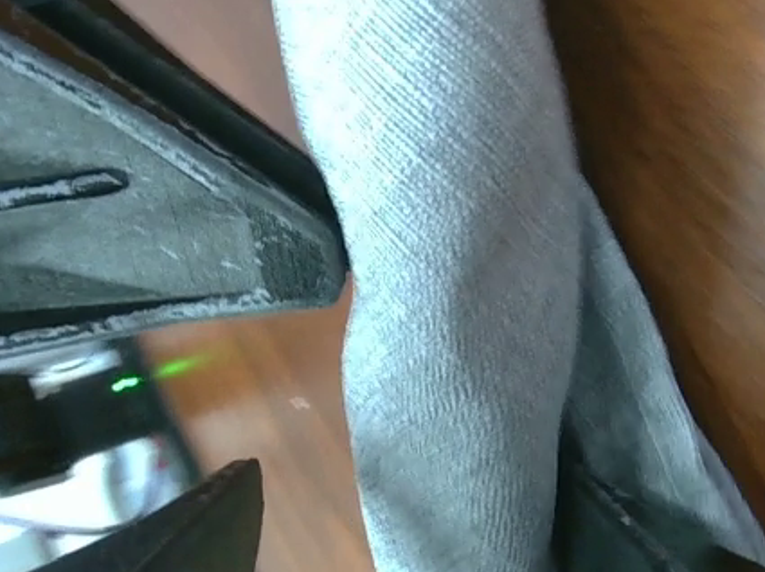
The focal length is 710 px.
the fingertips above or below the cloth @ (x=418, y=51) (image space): Below.
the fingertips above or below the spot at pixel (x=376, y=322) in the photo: Below.
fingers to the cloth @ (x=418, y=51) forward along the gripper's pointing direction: 0.3 inches.
